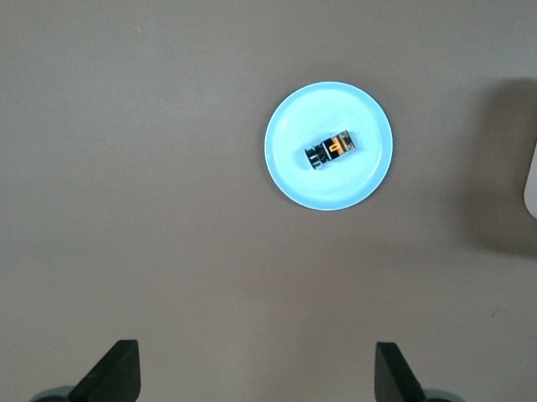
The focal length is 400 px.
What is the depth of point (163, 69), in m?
0.596
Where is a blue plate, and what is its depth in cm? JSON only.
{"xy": [328, 107], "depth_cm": 58.7}
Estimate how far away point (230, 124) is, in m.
0.605
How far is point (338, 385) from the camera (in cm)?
67.7
